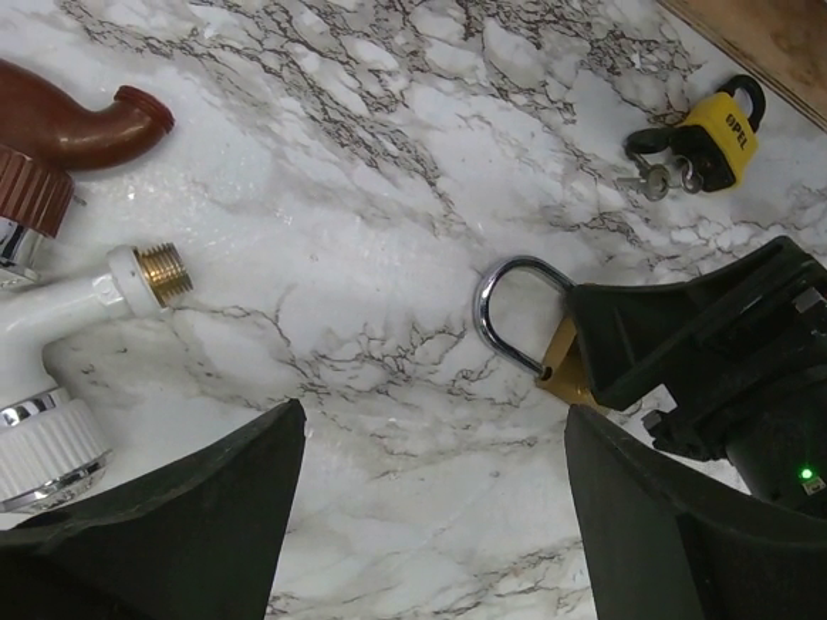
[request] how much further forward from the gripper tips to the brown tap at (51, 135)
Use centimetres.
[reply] In the gripper's forward direction, the gap from the tips to the brown tap at (51, 135) measures 8.9 centimetres.
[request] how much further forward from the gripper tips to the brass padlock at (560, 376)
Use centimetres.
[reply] In the gripper's forward direction, the gap from the tips to the brass padlock at (560, 376) measures 10.6 centimetres.
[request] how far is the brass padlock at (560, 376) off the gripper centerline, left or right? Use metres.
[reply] With respect to the gripper tips, the lateral displacement of the brass padlock at (560, 376) is 0.063 metres right.
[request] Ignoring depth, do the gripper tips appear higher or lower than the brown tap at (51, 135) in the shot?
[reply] The gripper tips are lower in the shot.
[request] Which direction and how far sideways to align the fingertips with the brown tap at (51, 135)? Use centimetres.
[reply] Taken left-right from the claw, the brown tap at (51, 135) is located 12.8 centimetres left.
